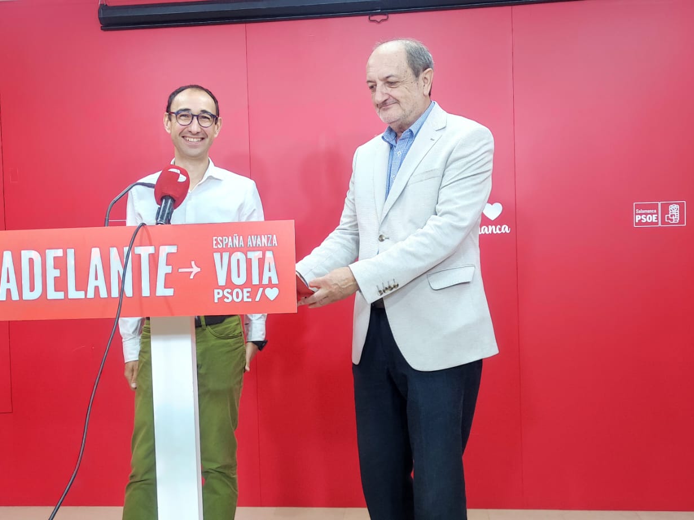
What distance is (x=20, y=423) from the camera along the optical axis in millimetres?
3020

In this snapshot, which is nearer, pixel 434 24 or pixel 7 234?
pixel 7 234

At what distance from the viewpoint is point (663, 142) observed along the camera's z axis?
113 inches

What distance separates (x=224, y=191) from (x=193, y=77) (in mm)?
837

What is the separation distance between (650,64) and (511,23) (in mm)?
597

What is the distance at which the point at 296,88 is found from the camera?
2915 millimetres

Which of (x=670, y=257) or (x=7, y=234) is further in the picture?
(x=670, y=257)

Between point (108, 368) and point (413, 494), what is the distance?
1681mm

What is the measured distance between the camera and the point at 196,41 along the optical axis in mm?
2922

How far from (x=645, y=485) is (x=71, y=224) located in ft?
8.94

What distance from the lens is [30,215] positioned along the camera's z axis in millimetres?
2982

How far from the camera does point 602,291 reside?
290 cm

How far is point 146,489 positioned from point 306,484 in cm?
113

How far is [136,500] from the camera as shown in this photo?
1994 mm

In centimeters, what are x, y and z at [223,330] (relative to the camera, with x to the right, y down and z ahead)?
(-41, 23, 221)

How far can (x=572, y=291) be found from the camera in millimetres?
2903

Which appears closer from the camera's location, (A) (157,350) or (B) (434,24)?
(A) (157,350)

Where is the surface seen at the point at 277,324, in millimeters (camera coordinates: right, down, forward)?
(-307, 286, 2971)

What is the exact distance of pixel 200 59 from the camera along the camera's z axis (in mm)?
2928

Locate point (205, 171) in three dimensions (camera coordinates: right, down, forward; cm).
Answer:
(-50, -31, 236)

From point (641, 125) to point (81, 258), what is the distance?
8.09 feet
